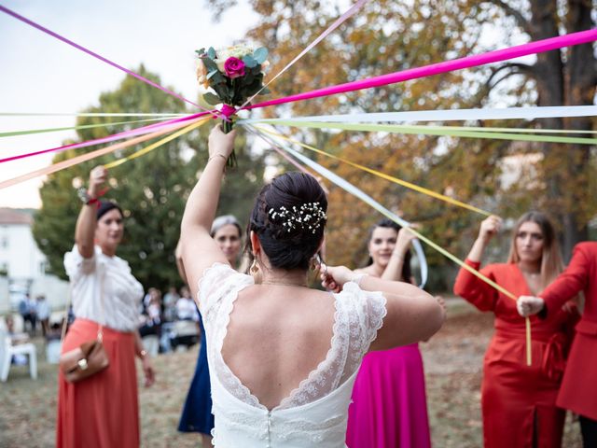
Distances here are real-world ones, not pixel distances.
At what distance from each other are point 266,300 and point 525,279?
282 centimetres

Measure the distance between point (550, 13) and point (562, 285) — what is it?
621cm

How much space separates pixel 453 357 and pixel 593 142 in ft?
30.1

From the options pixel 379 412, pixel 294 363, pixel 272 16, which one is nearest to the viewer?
pixel 294 363

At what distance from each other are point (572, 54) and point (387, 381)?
7560 mm

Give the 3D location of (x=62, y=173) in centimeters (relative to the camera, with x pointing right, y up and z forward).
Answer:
(-919, 198, 2258)

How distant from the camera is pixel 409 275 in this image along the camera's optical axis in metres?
4.17

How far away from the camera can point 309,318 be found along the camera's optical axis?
181 cm

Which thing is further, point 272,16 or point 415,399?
point 272,16

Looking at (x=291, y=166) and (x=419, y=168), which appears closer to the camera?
(x=419, y=168)

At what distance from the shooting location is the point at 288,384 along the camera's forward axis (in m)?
1.80

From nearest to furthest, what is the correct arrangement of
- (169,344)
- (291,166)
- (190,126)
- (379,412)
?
(190,126) → (379,412) → (169,344) → (291,166)

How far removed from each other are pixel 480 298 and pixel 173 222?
21.4 m

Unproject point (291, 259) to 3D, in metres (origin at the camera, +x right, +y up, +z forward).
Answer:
(-0.02, -0.11, 1.85)

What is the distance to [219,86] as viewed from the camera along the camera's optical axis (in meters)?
2.31

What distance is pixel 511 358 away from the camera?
12.8 feet

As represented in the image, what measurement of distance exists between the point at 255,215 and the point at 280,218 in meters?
0.12

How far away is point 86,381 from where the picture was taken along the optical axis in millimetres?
3951

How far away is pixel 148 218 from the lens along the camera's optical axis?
24188 millimetres

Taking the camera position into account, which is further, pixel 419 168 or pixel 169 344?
pixel 169 344

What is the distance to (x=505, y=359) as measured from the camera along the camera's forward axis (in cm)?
394

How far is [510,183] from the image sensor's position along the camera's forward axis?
33.7 ft

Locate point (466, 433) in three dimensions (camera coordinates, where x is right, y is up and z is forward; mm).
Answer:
(1752, -2179, 6020)
